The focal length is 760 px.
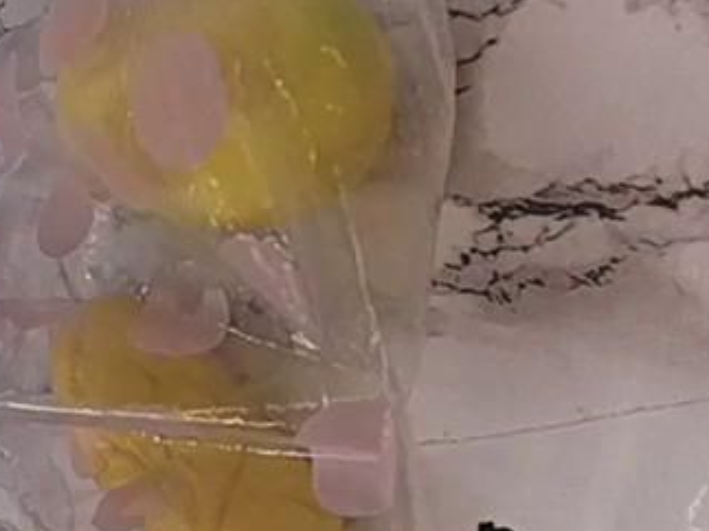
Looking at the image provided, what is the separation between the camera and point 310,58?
152mm

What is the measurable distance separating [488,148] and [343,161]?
0.118 ft

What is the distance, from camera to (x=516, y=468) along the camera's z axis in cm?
16.7

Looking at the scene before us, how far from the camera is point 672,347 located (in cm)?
14.6

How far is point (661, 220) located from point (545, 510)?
0.068 meters

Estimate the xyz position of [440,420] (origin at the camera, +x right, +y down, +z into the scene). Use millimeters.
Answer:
(21, 37, 179)

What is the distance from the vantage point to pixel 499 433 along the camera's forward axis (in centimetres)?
17.0

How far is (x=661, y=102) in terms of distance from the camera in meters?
0.146

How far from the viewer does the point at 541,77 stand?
6.41 inches

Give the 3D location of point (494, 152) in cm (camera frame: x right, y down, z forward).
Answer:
(3.2, -2.5, 17.0)

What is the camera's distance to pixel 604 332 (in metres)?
0.155

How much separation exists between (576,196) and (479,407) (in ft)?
0.173

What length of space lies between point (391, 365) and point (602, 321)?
0.052 meters

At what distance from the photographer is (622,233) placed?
15.3 centimetres

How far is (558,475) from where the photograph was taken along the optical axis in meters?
0.161

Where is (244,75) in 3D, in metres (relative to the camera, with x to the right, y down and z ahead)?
(-0.022, -0.039, 0.149)

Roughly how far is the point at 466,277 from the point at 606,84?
0.178ft
